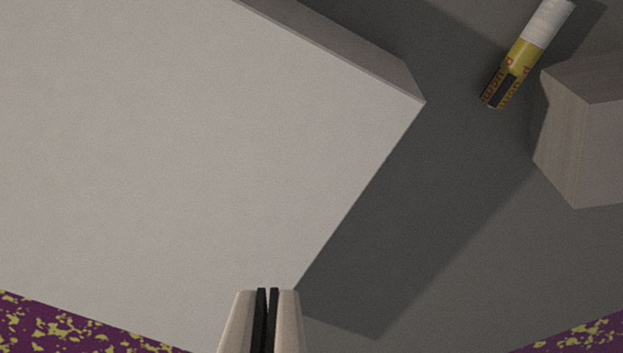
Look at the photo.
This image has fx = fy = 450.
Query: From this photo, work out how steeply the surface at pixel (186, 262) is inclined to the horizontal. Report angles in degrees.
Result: Approx. 0 deg
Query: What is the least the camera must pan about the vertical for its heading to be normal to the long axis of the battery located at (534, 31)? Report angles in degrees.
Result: Approx. 67 deg
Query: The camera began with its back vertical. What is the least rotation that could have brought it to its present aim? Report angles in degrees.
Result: Approx. 59 deg
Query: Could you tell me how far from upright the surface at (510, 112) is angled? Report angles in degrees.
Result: Approx. 90 deg
